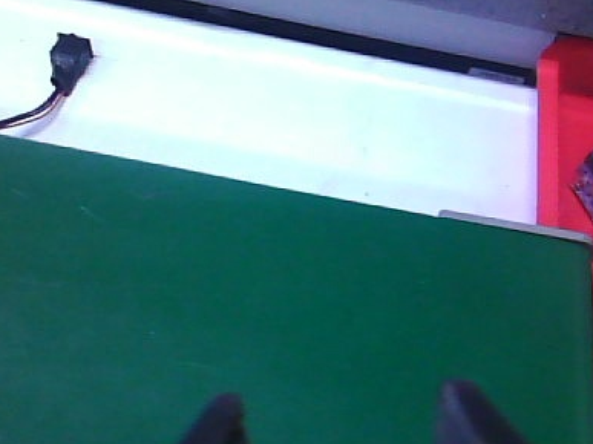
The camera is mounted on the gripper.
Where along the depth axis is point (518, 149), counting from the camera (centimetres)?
48cm
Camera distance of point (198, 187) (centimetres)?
36cm
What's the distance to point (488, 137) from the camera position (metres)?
0.48m
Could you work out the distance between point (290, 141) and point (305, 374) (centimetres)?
19cm
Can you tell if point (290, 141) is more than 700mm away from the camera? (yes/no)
no
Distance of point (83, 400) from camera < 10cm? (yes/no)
no
